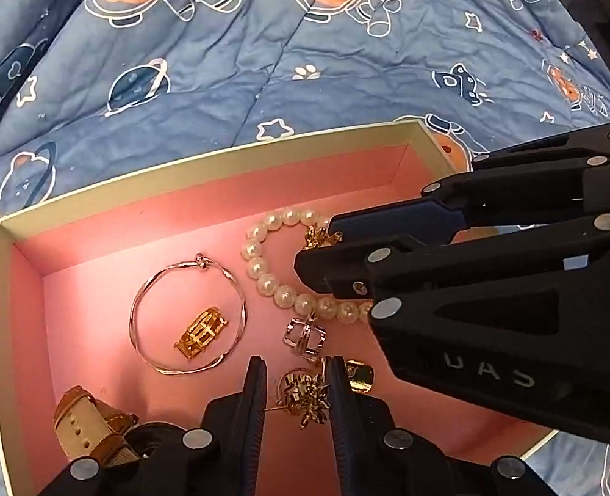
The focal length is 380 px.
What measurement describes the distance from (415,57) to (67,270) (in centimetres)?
29.7

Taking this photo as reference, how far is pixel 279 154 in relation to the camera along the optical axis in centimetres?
15.5

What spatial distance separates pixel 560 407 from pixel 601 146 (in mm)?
91

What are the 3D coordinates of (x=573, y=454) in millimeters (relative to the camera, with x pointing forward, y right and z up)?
(134, 140, -103)

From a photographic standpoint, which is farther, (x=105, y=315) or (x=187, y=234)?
(x=187, y=234)

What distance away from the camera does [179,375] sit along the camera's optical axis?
139mm

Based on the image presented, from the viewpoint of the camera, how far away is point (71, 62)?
180 millimetres

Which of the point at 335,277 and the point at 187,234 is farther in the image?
the point at 187,234

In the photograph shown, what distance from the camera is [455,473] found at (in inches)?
2.63

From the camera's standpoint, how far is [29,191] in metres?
0.169

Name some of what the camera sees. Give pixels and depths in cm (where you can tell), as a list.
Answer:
- gold ring [200, 339]
- blue astronaut-bear quilt [204, 78]: 23.4 cm
- small gold spiky earring [305, 397]: 14.1 cm

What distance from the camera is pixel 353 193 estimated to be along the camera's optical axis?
0.198 metres

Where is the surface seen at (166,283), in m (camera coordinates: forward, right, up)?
(0.158, -0.062, -0.015)

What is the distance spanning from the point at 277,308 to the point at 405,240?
0.073 m

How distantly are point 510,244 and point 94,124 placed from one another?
0.233 m

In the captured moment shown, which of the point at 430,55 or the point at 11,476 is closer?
the point at 11,476

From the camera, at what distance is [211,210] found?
0.550ft

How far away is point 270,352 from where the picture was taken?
0.492 ft
